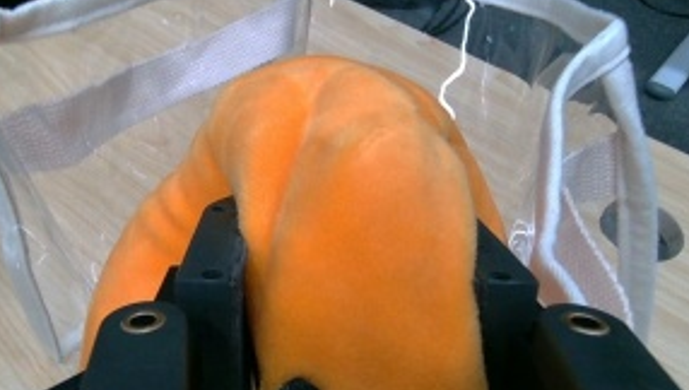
Figure out whether point column 389, row 188 or point column 32, row 71 is nearer the camera.
point column 389, row 188
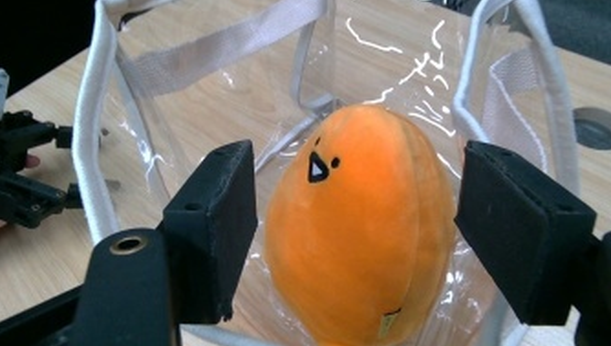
Figure out whether the orange plush toy seen at column 368, row 240 or point column 236, row 114 is nearer the camera.
orange plush toy seen at column 368, row 240
